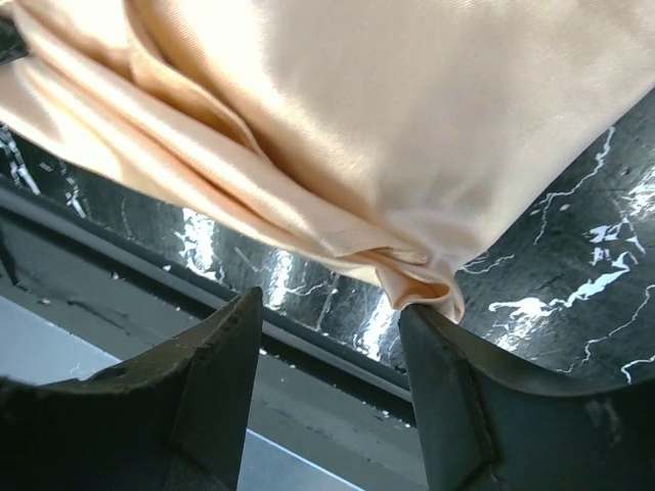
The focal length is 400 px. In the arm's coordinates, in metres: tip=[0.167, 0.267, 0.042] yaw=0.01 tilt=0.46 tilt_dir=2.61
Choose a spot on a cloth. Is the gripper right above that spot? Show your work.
Cloth: pixel (369, 137)
Where the gripper would land: (358, 251)
Offset right in the picture ~ 0.008 m
Offset up in the picture ~ 0.058 m
Picture right, in the arm's axes = (cos(yaw), sin(yaw)) = (cos(0.01), sin(0.01)) = (1.000, 0.010)
Picture up, in the arm's axes = (-sin(yaw), cos(yaw)) = (-0.010, 1.000)
Move = offset right * picture right + offset up * picture up = 0.008 * (1.000, 0.010) + 0.058 * (-0.010, 1.000) = (0.007, 0.058) m
New position = tip + move = (0.167, 0.267) + (0.007, 0.058) = (0.174, 0.325) m
Length of the move = sqrt(0.007**2 + 0.058**2) = 0.058 m
Lined up (within 0.02 m)? 0.058 >= 0.02, so no
